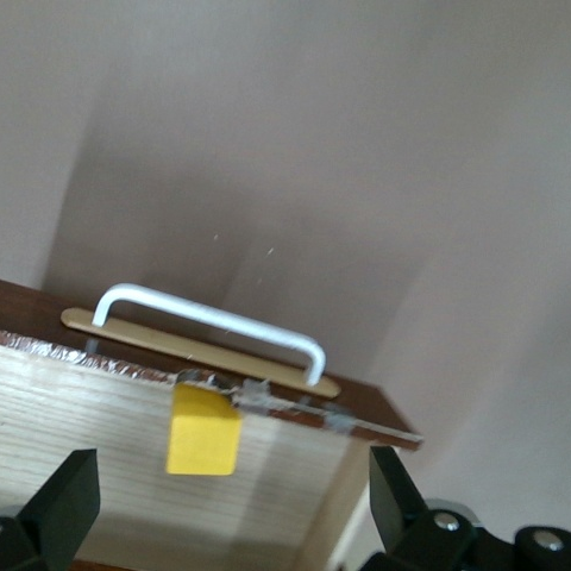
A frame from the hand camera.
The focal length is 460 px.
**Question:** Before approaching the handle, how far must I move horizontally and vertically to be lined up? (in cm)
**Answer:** left by 1.8 centimetres; up by 1.8 centimetres

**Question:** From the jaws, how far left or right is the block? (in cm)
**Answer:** left by 3.0 centimetres

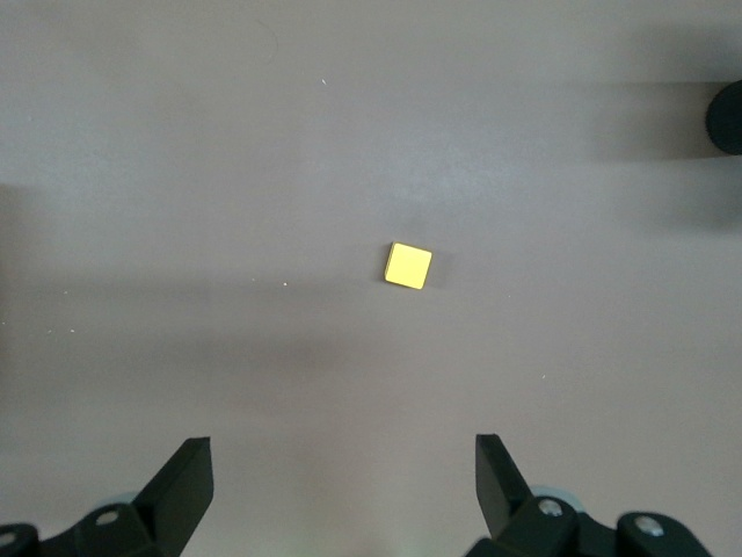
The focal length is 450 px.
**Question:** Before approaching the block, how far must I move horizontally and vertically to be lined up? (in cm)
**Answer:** right by 5.9 centimetres; up by 3.0 centimetres

